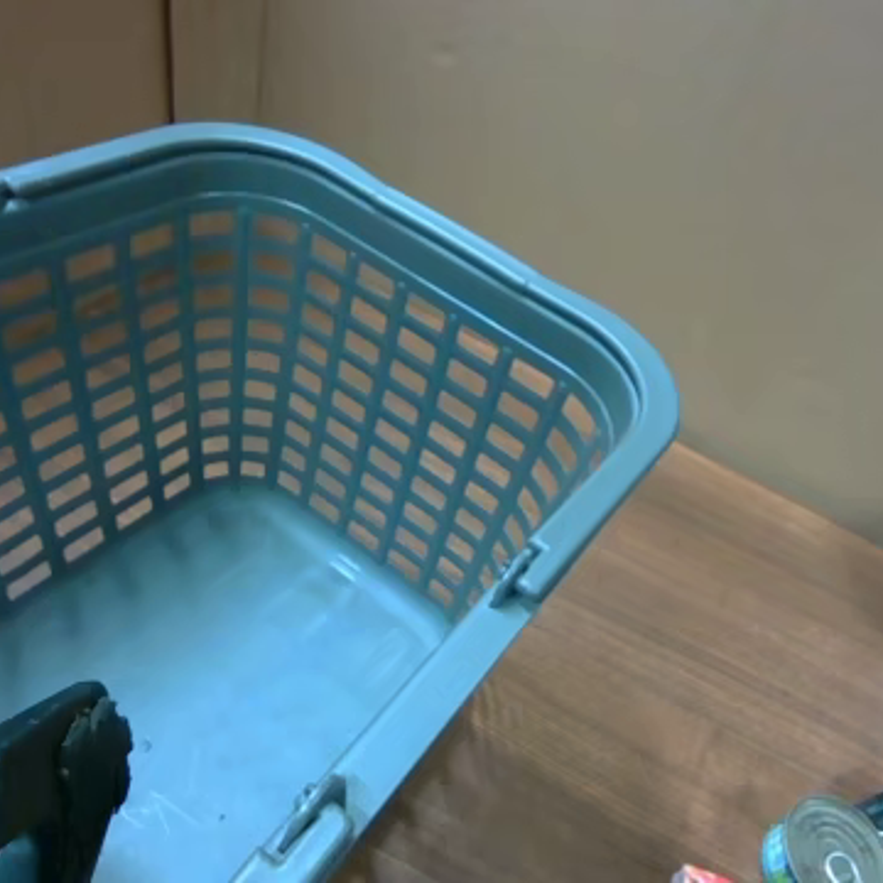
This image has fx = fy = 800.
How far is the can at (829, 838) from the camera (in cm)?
51.5
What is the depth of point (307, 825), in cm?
19.4
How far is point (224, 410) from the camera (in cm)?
51.8
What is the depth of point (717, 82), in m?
0.611
